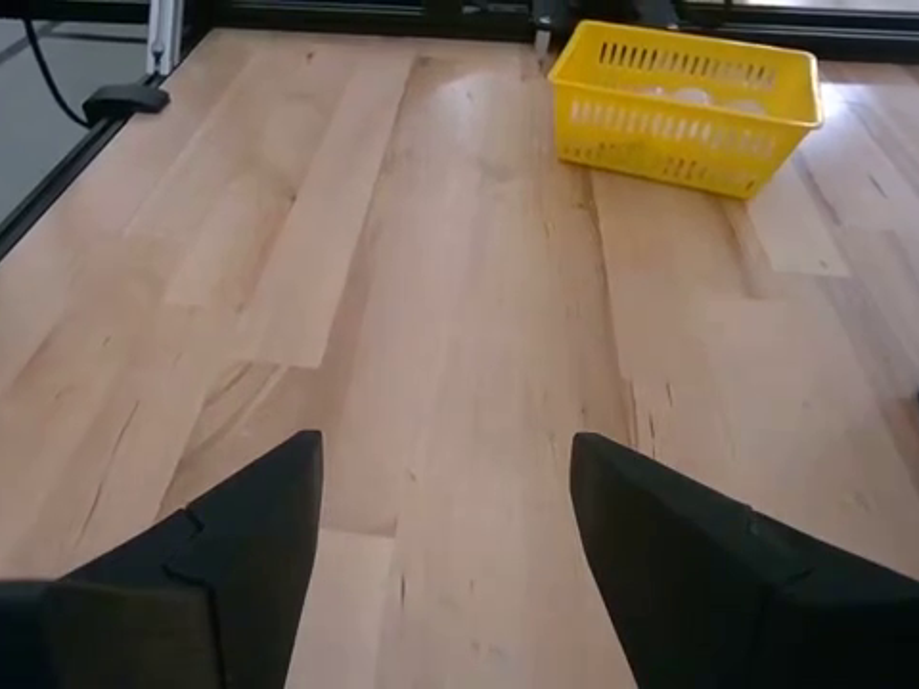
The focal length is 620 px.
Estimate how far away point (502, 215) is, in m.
0.373
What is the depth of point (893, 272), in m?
0.339
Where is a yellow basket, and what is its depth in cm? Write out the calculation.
Location: (682, 106)
Endpoints: (551, 88), (808, 132)
Size in the image = sqrt((808 - 551)^2 + (132 - 88)^2) = 261 px
True size: about 14.4 cm
Depth = focal length * true size / size in the image = 620 * 14.4 / 261 = 34.2 cm
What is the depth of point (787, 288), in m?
0.329
